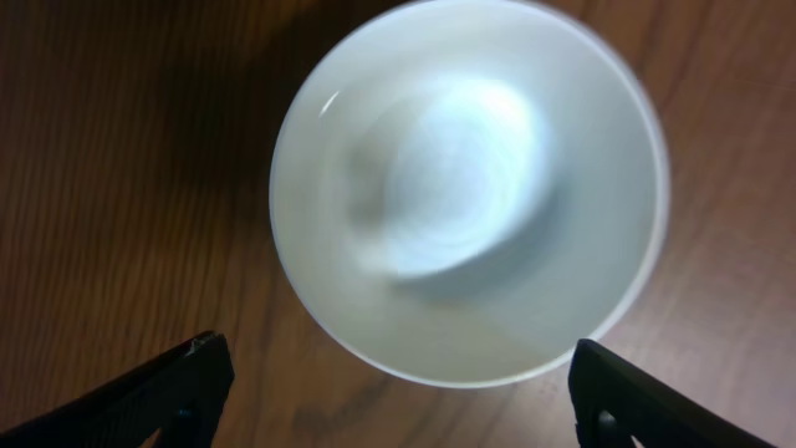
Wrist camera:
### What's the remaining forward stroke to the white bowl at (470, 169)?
approx. 87 mm

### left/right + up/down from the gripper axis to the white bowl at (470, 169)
right by 31 mm and up by 22 mm

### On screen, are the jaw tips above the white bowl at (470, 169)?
no

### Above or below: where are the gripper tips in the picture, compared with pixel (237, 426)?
above

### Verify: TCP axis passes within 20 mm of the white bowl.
no

